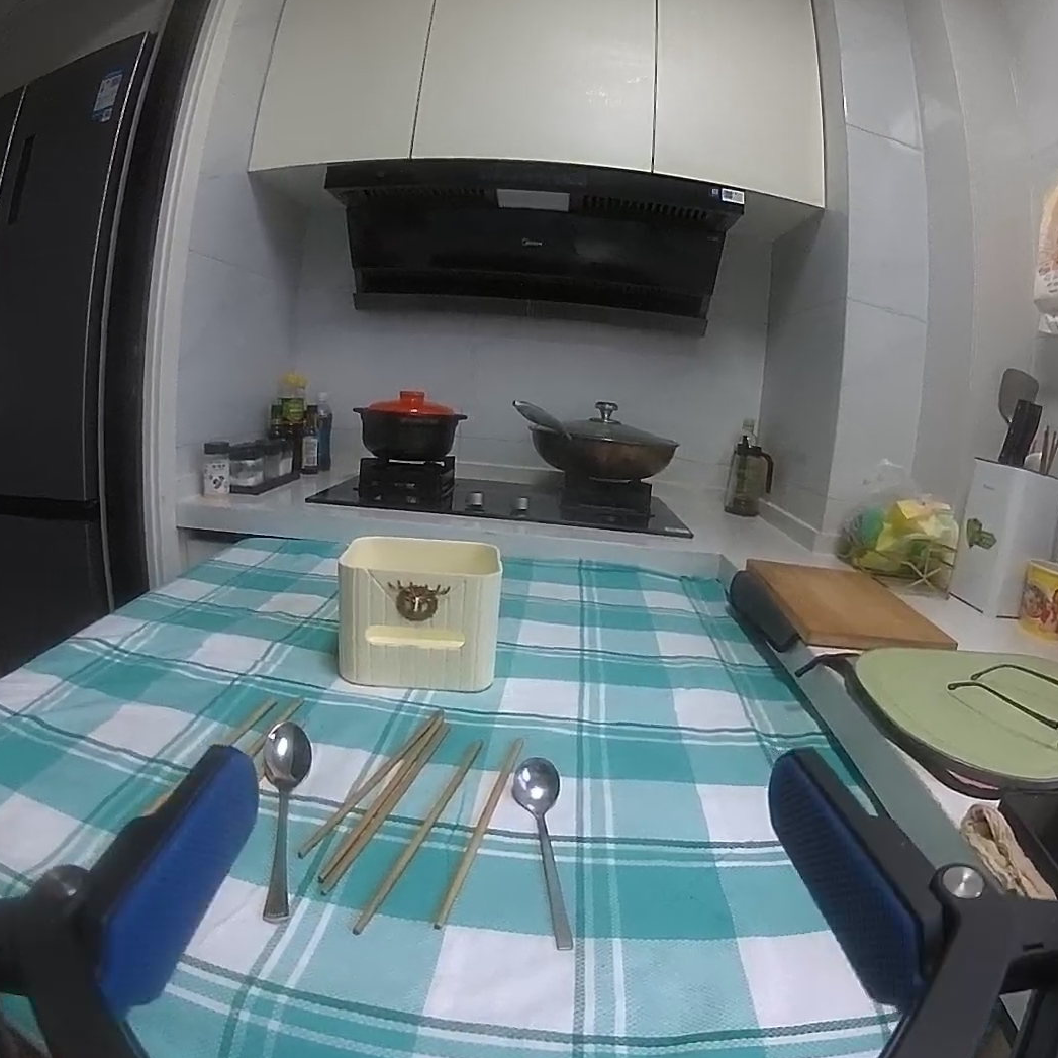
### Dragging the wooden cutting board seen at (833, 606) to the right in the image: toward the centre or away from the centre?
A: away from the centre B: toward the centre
A

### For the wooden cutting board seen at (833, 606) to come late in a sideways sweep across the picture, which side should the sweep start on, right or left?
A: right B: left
B

